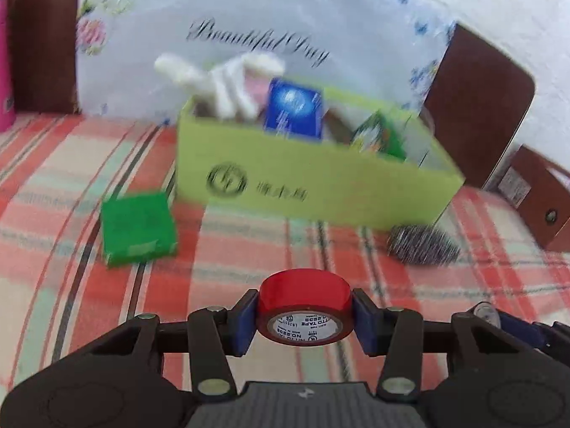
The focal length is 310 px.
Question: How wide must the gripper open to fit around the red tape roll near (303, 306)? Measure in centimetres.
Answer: 4.0cm

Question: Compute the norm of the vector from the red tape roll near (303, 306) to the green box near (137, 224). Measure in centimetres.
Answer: 16.7cm

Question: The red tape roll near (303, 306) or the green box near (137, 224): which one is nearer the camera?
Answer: the red tape roll

